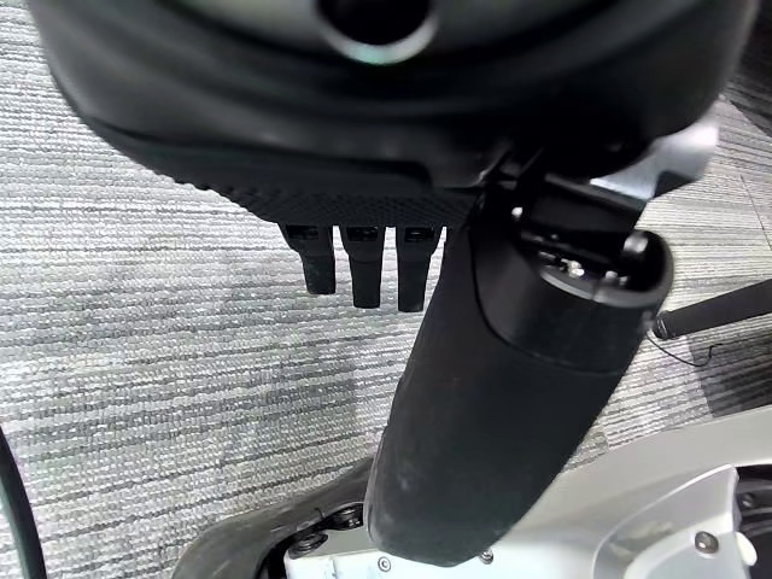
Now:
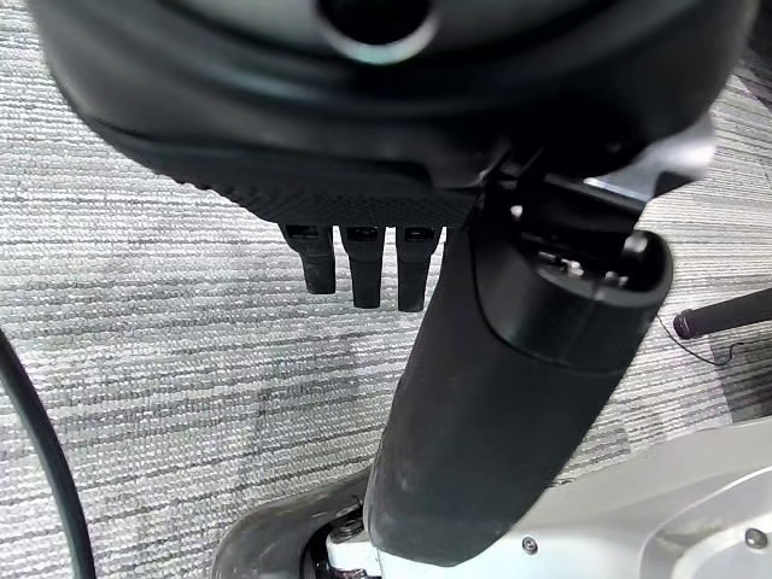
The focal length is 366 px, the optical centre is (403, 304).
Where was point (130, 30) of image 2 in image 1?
on the gripper
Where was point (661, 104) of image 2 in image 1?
on the gripper
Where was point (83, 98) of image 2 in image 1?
on the gripper
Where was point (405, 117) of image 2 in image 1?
on the gripper
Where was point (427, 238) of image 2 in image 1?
on the gripper
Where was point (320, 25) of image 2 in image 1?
on the gripper
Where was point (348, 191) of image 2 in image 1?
on the gripper
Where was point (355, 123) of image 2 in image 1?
on the gripper
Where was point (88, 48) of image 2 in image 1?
on the gripper
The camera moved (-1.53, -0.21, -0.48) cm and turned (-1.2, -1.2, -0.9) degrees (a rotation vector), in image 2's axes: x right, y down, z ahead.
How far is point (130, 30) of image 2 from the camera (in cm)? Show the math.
Match in image 1: it moves with the camera, so can't triangulate
Estimated depth ~ 3.8 cm
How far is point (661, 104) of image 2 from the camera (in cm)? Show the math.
Match in image 1: it moves with the camera, so can't triangulate
Estimated depth ~ 4.6 cm
